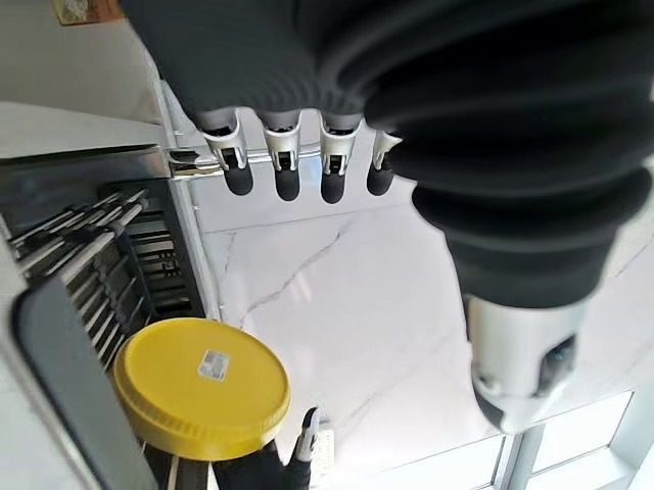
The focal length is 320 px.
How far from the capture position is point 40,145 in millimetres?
137

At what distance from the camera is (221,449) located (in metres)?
0.275

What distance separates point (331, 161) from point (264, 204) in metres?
0.458

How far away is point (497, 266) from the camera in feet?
0.216

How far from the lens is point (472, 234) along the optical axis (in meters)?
0.062

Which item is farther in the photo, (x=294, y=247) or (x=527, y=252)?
(x=294, y=247)

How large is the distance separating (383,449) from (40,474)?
99.0 centimetres

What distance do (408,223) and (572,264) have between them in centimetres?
65.4

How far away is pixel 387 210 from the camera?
0.674 meters

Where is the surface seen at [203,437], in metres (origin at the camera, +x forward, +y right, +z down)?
(0.269, -0.105, 0.147)

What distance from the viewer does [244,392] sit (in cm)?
33.2

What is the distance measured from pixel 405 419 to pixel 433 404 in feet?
0.306

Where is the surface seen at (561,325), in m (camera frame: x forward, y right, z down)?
(0.072, 0.052, 0.014)

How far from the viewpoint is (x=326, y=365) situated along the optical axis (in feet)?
2.532

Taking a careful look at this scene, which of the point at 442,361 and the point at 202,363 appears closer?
the point at 202,363

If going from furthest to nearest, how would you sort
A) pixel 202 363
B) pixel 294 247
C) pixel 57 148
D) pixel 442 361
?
pixel 442 361 > pixel 294 247 > pixel 202 363 > pixel 57 148

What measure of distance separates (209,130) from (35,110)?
89 millimetres

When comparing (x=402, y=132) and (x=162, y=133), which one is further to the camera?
(x=162, y=133)

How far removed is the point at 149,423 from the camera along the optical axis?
26.5 cm

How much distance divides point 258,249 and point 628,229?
0.954m

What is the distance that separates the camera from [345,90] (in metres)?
0.066

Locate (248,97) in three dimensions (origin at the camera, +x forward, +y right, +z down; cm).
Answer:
(7.9, -2.0, -4.0)

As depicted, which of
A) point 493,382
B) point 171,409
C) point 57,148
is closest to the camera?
point 493,382
